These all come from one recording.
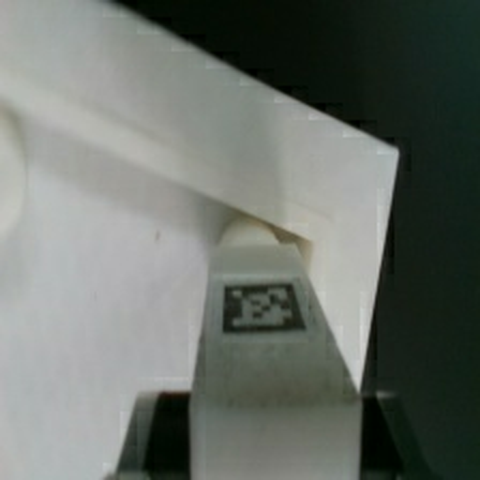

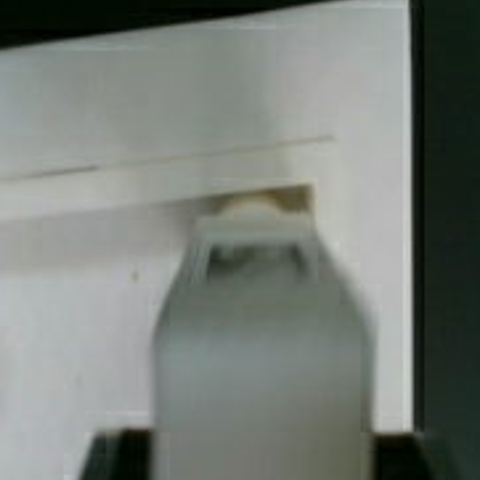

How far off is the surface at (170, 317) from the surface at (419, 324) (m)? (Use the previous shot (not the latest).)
0.118 m
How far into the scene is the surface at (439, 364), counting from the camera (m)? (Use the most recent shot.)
0.150 m
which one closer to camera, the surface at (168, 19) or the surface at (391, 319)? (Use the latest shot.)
The surface at (391, 319)
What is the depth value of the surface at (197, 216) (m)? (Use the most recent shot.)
0.145 m
